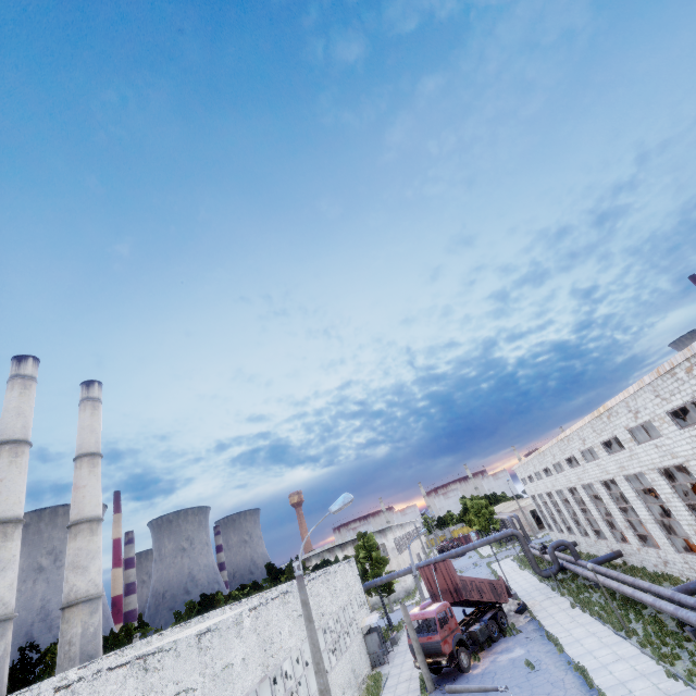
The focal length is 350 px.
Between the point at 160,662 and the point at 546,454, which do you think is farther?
the point at 546,454

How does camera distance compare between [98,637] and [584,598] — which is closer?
[584,598]

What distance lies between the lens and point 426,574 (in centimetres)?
2719

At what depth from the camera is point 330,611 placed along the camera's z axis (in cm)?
2547

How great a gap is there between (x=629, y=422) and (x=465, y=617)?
18857 mm

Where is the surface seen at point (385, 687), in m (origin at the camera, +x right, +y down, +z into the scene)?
(2.64, 23.88, 24.45)

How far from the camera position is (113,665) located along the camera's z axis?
13.5 metres

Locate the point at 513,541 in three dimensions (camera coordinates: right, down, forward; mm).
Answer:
(30857, 35916, 64750)

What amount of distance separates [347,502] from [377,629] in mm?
28689

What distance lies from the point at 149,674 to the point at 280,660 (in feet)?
22.8

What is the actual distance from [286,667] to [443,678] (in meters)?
16.6

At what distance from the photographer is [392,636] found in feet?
110

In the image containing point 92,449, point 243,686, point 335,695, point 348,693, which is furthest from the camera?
point 92,449

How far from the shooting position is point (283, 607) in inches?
779

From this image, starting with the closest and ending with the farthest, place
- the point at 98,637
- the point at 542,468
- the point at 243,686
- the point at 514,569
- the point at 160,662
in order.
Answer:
the point at 160,662 → the point at 243,686 → the point at 98,637 → the point at 542,468 → the point at 514,569

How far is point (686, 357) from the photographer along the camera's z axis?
15.5 meters

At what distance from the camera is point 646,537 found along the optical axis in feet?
89.9

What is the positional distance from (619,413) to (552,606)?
1705cm

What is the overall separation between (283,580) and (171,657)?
116ft

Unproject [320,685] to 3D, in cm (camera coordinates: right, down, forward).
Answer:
(-78, 948, 977)

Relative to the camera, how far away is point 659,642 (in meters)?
17.5

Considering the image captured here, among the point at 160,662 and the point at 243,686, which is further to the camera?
the point at 243,686

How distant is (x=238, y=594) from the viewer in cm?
5522
